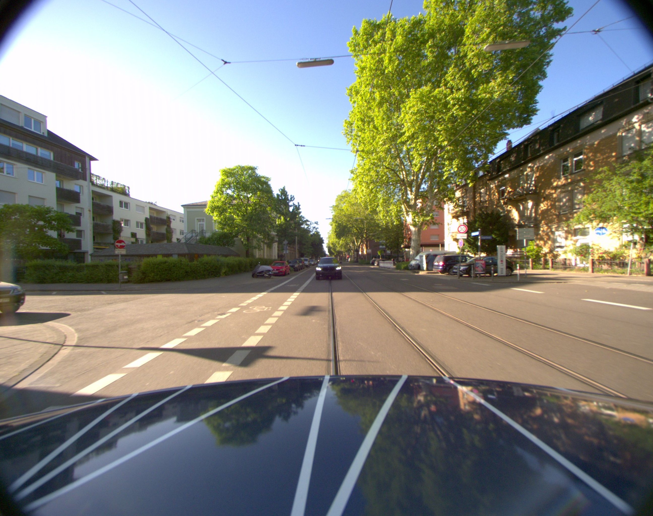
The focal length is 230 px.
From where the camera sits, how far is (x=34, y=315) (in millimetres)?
7769

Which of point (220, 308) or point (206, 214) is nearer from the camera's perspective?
point (220, 308)

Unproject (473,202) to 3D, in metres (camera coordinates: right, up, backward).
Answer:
(22.29, 8.82, -35.16)

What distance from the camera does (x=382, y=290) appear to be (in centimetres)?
1135

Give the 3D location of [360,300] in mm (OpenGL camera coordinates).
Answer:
(1290, -1553, -8979)

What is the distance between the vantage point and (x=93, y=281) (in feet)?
54.7

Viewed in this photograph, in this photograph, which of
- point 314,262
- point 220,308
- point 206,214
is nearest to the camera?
point 220,308

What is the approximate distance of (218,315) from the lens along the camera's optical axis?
7.16m

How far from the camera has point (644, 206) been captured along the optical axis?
1362 cm

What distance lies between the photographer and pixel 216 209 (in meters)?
28.0

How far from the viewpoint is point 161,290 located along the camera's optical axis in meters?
13.8

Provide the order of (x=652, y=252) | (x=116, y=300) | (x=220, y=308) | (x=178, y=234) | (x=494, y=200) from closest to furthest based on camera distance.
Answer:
(x=220, y=308) < (x=116, y=300) < (x=652, y=252) < (x=494, y=200) < (x=178, y=234)

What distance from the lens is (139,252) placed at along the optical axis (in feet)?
59.9

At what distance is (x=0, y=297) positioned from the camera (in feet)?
23.2

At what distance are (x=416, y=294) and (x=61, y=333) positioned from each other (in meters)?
11.5

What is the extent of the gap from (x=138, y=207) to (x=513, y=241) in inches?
2225

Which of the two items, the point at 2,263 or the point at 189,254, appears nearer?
the point at 189,254

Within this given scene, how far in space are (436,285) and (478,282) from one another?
3167 mm

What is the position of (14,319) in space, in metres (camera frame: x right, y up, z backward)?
(-10.01, -1.89, -7.33)

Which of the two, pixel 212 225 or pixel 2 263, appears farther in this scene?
pixel 212 225

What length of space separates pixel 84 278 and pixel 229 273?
9740mm

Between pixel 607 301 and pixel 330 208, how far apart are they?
57.2 m

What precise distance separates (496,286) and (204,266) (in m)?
19.6
